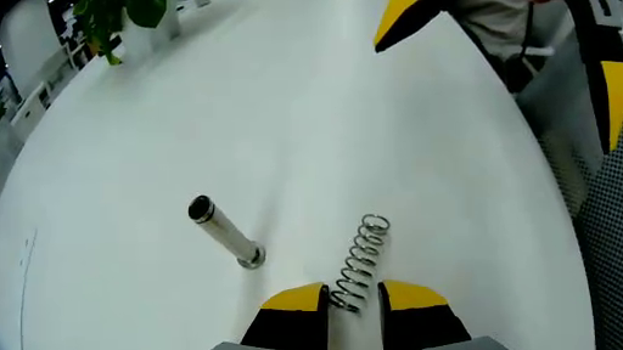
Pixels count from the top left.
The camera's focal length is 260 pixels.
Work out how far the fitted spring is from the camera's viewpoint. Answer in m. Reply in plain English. The fitted spring has a depth from the camera of 0.132 meters.
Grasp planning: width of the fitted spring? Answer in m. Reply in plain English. The width of the fitted spring is 0.016 meters.
